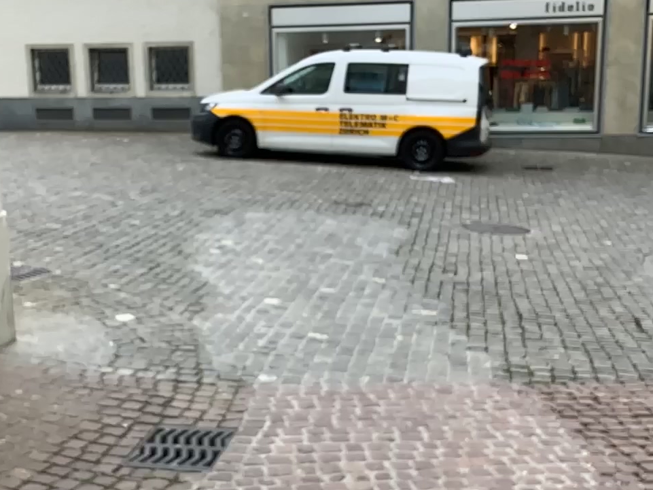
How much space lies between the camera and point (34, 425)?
16.0ft

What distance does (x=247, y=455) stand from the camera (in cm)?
461

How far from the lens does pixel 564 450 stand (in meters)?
4.85

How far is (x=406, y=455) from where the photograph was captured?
468 cm

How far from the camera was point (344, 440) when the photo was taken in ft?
16.0
